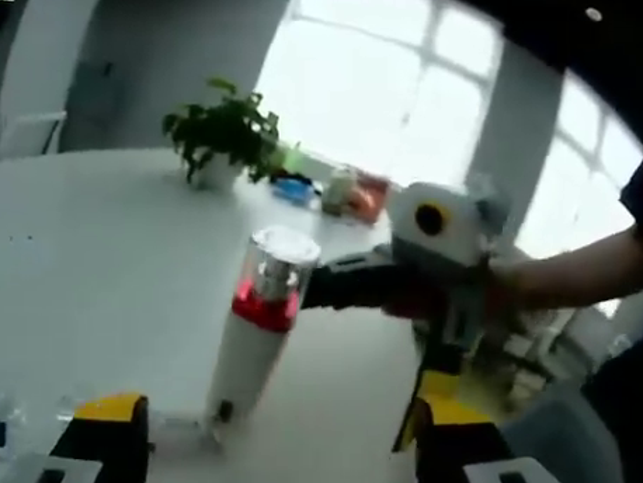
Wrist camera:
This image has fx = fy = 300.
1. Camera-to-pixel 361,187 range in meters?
1.3 m
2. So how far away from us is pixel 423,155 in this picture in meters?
2.2 m
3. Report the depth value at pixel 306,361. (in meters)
0.3 m
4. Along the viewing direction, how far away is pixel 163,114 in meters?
2.3 m
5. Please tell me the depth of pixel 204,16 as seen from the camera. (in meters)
2.0 m
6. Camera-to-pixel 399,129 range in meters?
2.2 m
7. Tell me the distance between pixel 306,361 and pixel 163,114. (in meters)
2.8 m
